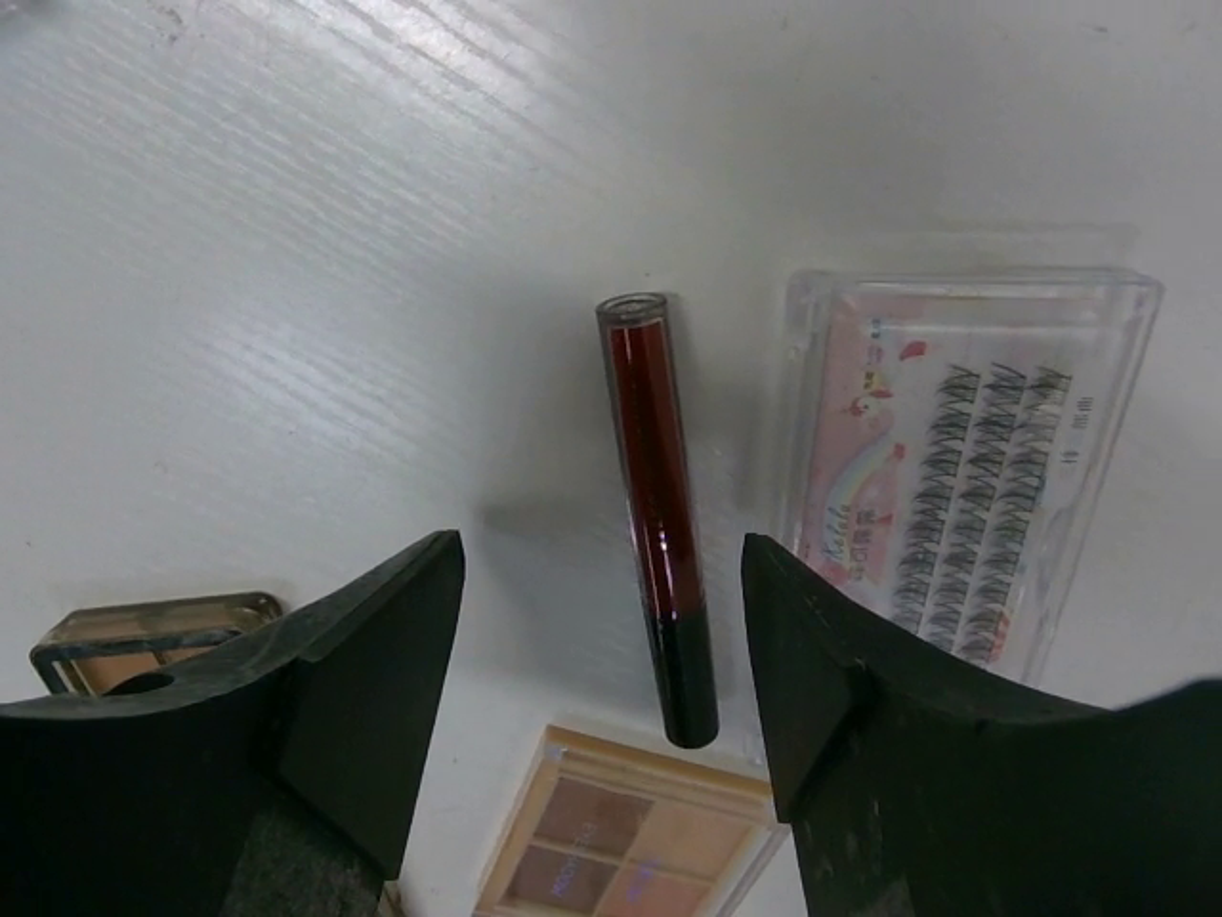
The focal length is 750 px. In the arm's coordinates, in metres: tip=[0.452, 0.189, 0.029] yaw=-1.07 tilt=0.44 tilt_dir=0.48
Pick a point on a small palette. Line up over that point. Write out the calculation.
Small palette: pixel (621, 831)
Spot straight below the gripper: (600, 524)
Error right in the image ≈ 0.004 m
Error up in the image ≈ -0.093 m
Image right, in the arm's axes = (cos(yaw), sin(yaw)) = (cos(-1.07), sin(-1.07)) = (0.480, -0.877)
Image up, in the arm's axes = (-sin(yaw), cos(yaw)) = (0.877, 0.480)
Move = error right · image right + error up · image up = 0.004 · (0.480, -0.877) + (-0.093) · (0.877, 0.480) = (-0.080, -0.048) m
Goal = tip + move = (0.452, 0.189) + (-0.080, -0.048) = (0.372, 0.141) m
Length of the move = √((-0.080)² + (-0.048)²) = 0.093 m
Lined up before the move (within 0.02 m)? 0.093 ≥ 0.02, so no
